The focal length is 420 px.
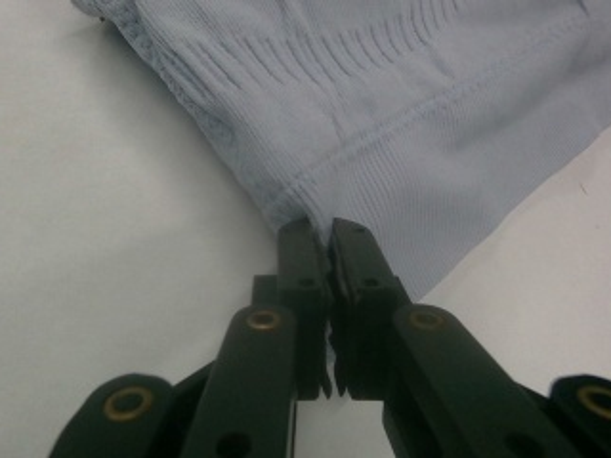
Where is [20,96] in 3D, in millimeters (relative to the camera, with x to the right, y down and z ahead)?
(-81, -37, 112)

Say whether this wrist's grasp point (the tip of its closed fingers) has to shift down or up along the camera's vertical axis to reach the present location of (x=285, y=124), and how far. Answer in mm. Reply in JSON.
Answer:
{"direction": "up", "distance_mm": 35}

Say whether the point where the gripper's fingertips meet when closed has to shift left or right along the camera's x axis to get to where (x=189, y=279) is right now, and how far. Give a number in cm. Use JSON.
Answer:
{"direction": "left", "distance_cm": 3.6}

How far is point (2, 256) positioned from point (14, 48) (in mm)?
62

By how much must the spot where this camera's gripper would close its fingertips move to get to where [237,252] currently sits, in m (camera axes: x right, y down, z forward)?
(-0.023, 0.000, 0.009)

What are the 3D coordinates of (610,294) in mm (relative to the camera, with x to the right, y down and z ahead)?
(128, 28, 182)

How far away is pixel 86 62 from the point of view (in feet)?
0.399

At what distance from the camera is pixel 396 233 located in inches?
4.90

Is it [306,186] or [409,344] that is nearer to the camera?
[409,344]

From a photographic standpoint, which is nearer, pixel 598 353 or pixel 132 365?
pixel 132 365

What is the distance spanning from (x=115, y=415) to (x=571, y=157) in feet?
0.670

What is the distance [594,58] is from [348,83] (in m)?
0.141

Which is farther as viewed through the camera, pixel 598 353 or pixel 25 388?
pixel 598 353

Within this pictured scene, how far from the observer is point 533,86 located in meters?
0.176

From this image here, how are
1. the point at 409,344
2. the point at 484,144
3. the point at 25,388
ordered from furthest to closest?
1. the point at 484,144
2. the point at 25,388
3. the point at 409,344

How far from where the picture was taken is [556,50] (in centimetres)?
18.0

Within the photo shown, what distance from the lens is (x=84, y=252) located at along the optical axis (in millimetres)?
107

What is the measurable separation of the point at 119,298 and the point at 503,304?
0.435ft

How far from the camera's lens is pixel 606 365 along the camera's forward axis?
0.170 meters

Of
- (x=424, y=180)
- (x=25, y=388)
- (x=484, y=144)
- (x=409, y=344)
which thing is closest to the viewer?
(x=409, y=344)

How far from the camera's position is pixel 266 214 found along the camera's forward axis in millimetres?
115

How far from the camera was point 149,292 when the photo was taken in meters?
0.111

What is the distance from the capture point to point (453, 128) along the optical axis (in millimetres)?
150

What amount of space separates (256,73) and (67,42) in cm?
6.2

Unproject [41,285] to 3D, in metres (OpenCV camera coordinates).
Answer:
(-0.067, 0.014, 0.101)

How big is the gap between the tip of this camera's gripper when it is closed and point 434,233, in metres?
0.044

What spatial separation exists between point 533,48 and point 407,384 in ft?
0.553
